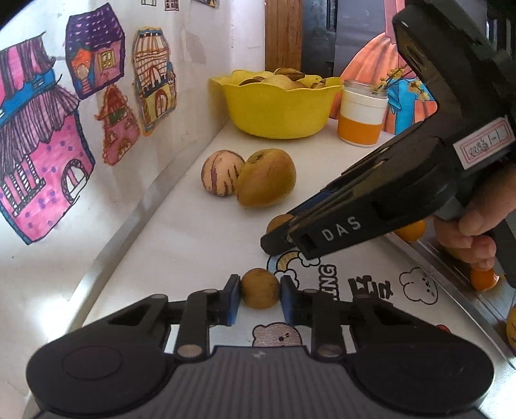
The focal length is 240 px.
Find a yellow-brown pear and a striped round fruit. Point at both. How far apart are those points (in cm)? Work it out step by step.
Yellow-brown pear: at (266, 179), depth ≈ 20.7 cm
Striped round fruit: at (223, 166), depth ≈ 22.6 cm
Difference in the image plane ≈ 4.5 cm
Depth difference = 22.6 - 20.7 = 1.9 cm
Distance = sqrt(difference in the image plane^2 + depth difference^2) = sqrt(4.5^2 + 1.9^2) = 4.9 cm
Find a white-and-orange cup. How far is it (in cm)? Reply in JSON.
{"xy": [362, 106], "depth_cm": 31.3}
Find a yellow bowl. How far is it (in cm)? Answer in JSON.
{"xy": [267, 111], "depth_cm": 30.0}
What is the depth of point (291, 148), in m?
0.34
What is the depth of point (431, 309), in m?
0.14
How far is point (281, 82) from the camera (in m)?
0.28
